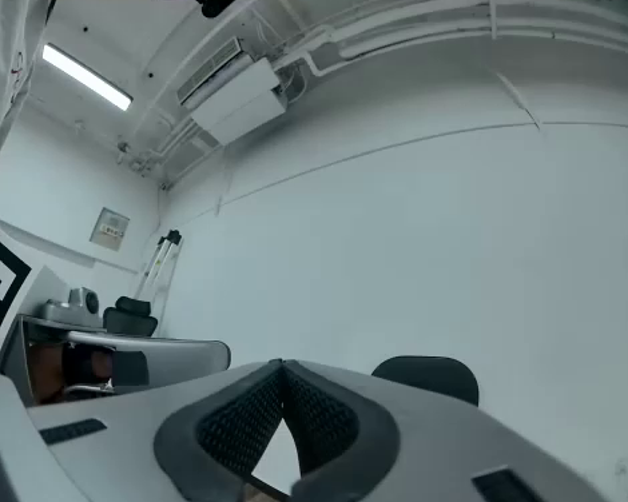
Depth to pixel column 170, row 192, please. 254 centimeters.
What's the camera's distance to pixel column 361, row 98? 131 centimeters.
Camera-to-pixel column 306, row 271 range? 106 centimeters.
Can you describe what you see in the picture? A tilted wide-angle view of a white-walled room, with a light and pipes along the ceiling, chairs and equipment at the lower left, and dark gripper fingers at the bottom.
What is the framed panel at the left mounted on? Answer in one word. Wall
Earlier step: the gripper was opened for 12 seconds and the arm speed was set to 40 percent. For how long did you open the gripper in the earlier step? 12 seconds
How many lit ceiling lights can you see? Just one
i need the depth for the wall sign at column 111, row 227 187 centimeters.
